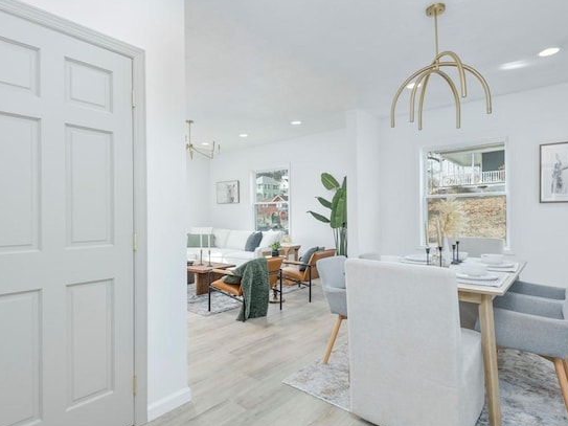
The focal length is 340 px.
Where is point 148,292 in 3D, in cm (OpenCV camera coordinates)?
(-76, 45, 196)

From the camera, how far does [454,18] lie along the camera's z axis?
259cm

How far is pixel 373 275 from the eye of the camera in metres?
1.71

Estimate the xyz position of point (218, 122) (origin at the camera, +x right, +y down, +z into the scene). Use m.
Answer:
(-1.07, -1.47, 5.68)

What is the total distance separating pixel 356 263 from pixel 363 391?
28.3 inches

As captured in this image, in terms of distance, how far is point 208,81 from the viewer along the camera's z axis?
3.90m

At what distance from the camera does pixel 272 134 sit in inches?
257

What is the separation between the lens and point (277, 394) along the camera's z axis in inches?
87.7

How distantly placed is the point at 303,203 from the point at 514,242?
12.1ft

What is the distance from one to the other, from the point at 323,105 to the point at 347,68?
4.12 feet

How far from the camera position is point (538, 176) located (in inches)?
155

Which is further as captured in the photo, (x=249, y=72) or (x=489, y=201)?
(x=489, y=201)

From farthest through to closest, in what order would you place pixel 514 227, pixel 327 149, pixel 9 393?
1. pixel 327 149
2. pixel 514 227
3. pixel 9 393

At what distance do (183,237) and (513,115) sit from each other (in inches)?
165

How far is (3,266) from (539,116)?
5.04 m

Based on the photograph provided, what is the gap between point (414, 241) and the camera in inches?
193

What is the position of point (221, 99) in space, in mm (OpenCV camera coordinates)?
(-816, -1480, 4542)

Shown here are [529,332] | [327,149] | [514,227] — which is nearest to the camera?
[529,332]

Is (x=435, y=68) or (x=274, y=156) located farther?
(x=274, y=156)

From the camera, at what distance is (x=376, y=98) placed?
4.44m

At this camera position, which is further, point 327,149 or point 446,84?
point 327,149

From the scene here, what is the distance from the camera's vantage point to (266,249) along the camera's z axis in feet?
20.7

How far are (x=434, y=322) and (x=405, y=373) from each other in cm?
32
